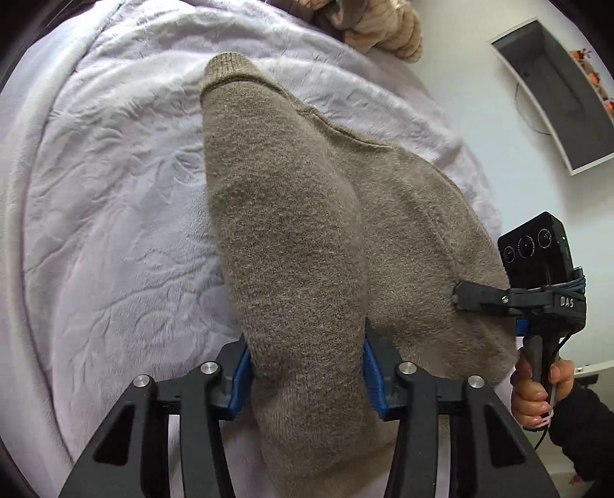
Query: Need depth of the pale lilac plush blanket at (114, 191) from the camera. [inches] Digits only.
Result: 3.9
Query: Give me the depth of the spot at pixel (438, 277). [inches] Digits only.
Result: 5.1
Query: Not the pixel distance, the real one: how far is the pale lilac plush blanket at (114, 191) from the fuzzy taupe knit sweater at (291, 236)? [inches] Digits only.
Result: 4.3
Query: distance camera the fuzzy taupe knit sweater at (291, 236)
[inches] Digits only.
Result: 3.6
Query: Tell me how far into the scene the spot at pixel (223, 135) sits, measured from the camera. [inches] Digits only.
Result: 3.6
Query: Give me the depth of the spot at pixel (123, 324). [inches] Digits only.
Result: 3.6
